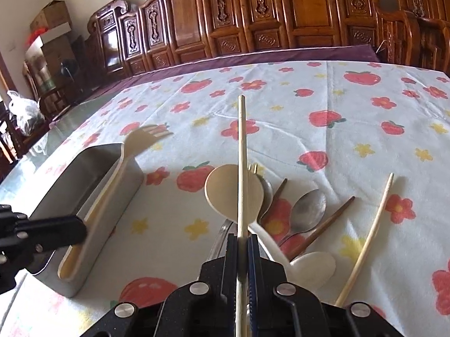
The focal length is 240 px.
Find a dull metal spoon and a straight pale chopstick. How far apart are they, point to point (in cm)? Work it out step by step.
Dull metal spoon: pixel (305, 211), depth ≈ 20.8 cm
Straight pale chopstick: pixel (241, 193), depth ≈ 13.8 cm
Difference across the image ≈ 6.0 cm
Depth difference = 20.8 − 13.8 = 7.0 cm
Total distance = √(difference across the image² + depth difference²) = √(6.0² + 7.0²) = 9.2 cm
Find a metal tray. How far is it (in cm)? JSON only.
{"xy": [109, 214], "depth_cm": 24.8}
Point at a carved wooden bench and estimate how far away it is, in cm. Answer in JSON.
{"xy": [302, 0], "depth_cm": 88.0}
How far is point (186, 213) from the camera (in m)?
0.250
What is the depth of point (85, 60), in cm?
151.7
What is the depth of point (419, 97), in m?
0.322
